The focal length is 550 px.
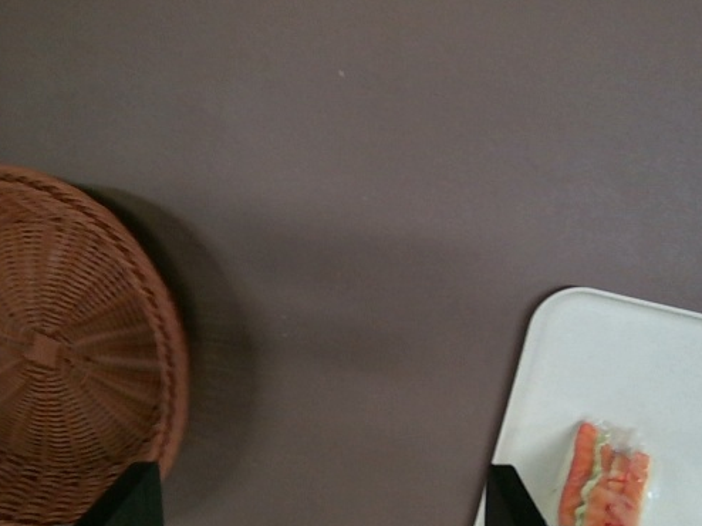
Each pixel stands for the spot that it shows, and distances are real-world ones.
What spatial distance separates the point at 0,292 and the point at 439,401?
1.208 ft

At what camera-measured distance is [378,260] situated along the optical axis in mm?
404

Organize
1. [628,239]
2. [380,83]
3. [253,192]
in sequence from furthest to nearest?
[253,192], [380,83], [628,239]

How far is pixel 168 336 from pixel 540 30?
32.3 cm

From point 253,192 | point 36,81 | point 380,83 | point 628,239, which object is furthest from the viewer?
point 36,81

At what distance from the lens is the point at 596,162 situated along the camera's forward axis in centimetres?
36.4

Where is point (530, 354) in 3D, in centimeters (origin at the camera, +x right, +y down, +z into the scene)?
(12.6, 6.5, 38.0)

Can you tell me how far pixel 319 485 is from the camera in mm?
432

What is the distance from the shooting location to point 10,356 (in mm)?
466

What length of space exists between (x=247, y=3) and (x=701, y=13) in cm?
30.1

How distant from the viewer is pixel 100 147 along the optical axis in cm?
44.6

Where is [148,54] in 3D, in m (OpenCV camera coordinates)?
(-0.153, -0.157, 0.430)

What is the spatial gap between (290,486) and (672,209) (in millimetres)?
348

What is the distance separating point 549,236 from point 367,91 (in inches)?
6.38

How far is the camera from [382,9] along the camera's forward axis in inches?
15.24

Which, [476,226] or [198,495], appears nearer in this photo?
[476,226]

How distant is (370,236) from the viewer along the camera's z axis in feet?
1.324

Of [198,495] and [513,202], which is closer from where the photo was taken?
[513,202]

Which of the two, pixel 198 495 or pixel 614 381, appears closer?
pixel 614 381

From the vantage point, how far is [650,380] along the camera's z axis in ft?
1.199

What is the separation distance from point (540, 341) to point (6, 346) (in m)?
0.431

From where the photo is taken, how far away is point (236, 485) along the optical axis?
0.449 metres

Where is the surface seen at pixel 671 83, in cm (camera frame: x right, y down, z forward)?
(20.4, -11.4, 34.9)
